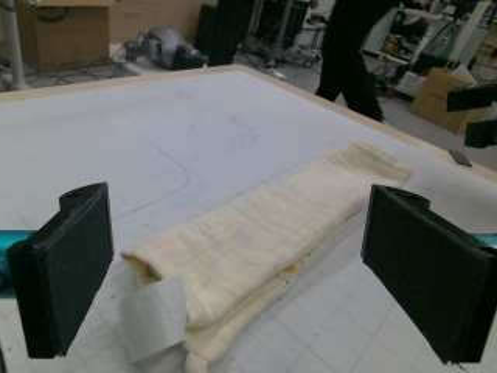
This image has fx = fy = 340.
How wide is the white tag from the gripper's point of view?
1.3 inches

